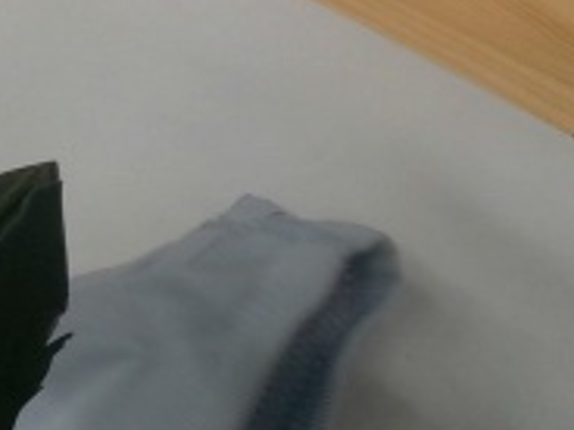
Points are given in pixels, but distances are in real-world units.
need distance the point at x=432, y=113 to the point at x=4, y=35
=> 17.8 cm.
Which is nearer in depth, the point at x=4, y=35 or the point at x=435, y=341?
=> The point at x=435, y=341.
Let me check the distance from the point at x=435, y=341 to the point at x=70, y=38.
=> 18.6 cm.
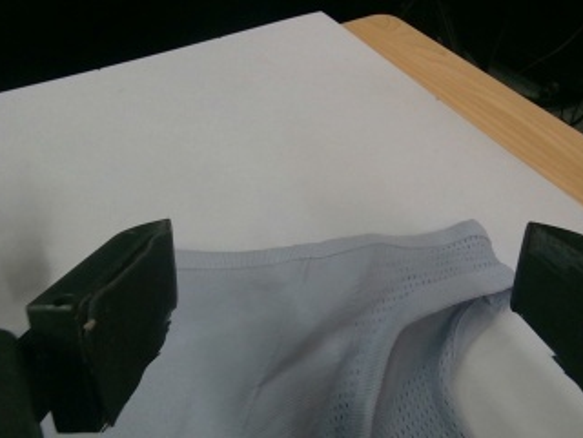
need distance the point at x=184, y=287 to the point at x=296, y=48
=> 28.8 cm.
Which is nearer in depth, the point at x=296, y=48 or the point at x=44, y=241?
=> The point at x=44, y=241.
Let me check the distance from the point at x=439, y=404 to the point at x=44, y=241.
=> 24.7 cm.
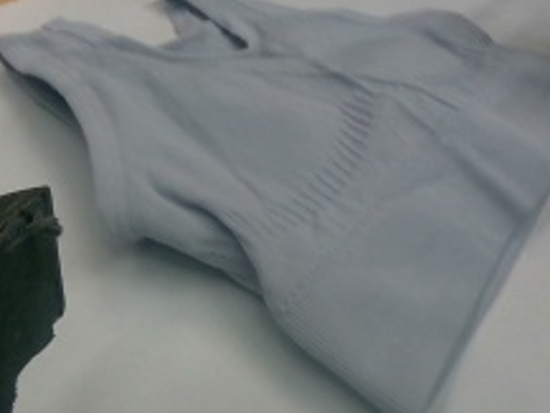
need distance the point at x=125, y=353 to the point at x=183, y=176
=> 7.5 cm.
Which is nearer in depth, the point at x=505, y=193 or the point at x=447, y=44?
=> The point at x=505, y=193.
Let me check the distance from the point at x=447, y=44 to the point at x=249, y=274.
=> 24.9 cm.
